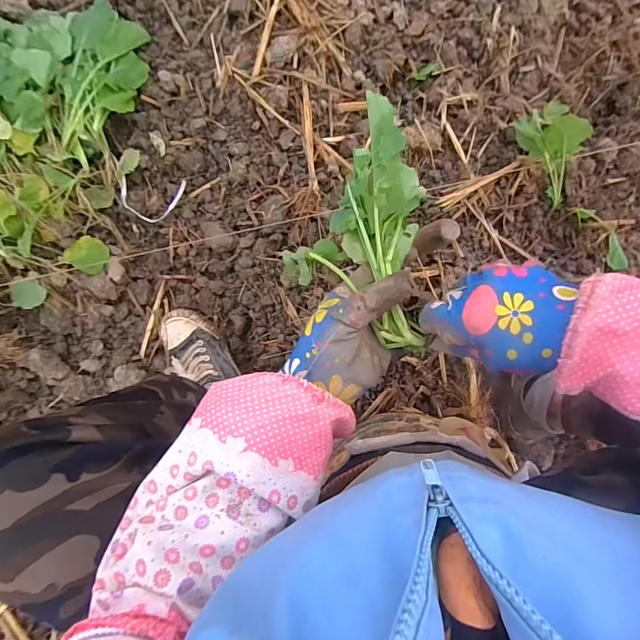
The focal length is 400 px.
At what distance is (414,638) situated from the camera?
0.116m

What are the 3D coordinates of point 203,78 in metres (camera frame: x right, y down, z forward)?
(-0.161, -0.334, 0.586)

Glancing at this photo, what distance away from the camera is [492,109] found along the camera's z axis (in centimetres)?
57.5

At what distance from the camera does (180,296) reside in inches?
24.98

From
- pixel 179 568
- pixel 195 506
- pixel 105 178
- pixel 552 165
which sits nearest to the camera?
pixel 179 568

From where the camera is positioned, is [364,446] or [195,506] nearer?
[195,506]

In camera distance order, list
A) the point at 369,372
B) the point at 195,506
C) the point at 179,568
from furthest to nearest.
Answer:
the point at 369,372 > the point at 195,506 > the point at 179,568

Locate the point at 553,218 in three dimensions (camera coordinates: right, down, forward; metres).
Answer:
(0.349, -0.150, 0.590)

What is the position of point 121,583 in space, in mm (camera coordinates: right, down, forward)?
(-116, 155, 237)

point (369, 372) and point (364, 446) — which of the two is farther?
point (364, 446)

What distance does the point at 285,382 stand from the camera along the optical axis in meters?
0.267

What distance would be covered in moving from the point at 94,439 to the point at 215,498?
0.106 m

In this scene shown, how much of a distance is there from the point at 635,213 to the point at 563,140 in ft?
0.723

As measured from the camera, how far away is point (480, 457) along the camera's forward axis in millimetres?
438

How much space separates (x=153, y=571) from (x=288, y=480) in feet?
0.288

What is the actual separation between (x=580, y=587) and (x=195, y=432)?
217mm

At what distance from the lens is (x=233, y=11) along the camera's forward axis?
57.3 centimetres

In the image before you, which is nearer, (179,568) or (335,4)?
(179,568)

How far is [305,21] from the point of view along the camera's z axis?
555 millimetres

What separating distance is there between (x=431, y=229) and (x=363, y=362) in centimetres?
21.2

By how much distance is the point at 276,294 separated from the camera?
0.584 meters

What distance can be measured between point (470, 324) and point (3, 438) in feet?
1.028

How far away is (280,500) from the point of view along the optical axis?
10.04 inches
